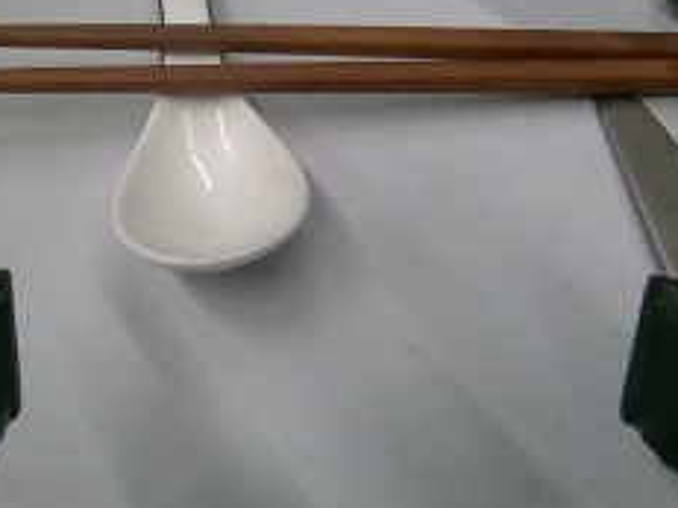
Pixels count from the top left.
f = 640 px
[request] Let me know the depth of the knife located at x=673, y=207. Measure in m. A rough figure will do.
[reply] Somewhere near 0.15 m.
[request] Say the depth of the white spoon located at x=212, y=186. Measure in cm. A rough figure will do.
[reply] It's roughly 14 cm from the lens.
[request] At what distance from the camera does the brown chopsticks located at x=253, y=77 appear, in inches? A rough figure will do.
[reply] I'd say 6 in.
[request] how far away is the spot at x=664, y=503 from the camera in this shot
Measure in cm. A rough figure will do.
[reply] 12 cm.
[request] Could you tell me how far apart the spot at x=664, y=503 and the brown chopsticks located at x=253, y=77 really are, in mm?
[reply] About 120 mm apart.
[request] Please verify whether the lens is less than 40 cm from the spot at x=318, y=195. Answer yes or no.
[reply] Yes
